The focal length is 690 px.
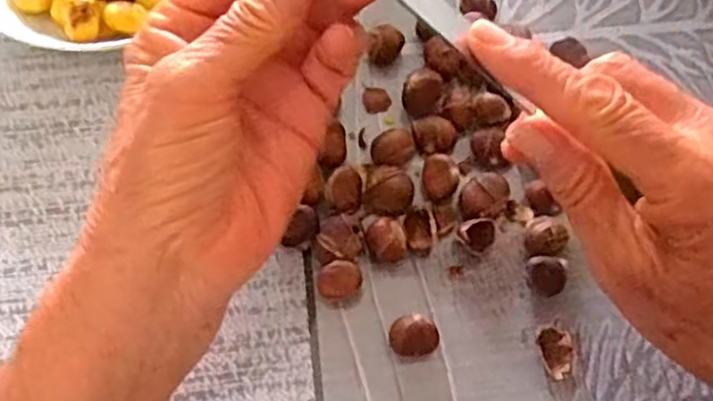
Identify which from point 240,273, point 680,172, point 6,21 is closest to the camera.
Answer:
point 680,172

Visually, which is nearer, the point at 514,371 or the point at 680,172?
the point at 680,172

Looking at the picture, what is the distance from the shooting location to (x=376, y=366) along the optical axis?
317 millimetres

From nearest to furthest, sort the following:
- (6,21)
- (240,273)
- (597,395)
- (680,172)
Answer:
(680,172)
(240,273)
(597,395)
(6,21)

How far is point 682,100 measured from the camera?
23.9 centimetres

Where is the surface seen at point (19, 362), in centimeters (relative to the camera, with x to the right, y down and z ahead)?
(-11.7, 5.6, 24.0)

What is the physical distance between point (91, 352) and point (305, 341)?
10.9 cm

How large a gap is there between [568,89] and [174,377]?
0.569 feet

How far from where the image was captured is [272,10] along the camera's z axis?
0.221 m

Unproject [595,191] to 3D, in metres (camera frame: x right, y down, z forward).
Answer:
(0.083, -0.003, 0.240)

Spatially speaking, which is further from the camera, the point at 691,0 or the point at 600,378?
the point at 691,0

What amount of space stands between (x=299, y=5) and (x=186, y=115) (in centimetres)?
5.1

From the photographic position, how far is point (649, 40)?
384 mm

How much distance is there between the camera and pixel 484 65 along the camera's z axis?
9.15 inches

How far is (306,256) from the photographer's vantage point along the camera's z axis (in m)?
0.336

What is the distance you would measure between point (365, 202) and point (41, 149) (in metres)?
0.171

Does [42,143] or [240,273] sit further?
[42,143]

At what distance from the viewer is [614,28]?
1.273ft

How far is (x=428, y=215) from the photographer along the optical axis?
1.100 ft

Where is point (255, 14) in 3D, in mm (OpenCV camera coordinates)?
(-32, -59, 221)

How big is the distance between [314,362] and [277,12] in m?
0.166

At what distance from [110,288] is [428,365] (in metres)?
0.151

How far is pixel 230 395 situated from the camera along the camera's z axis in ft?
1.024
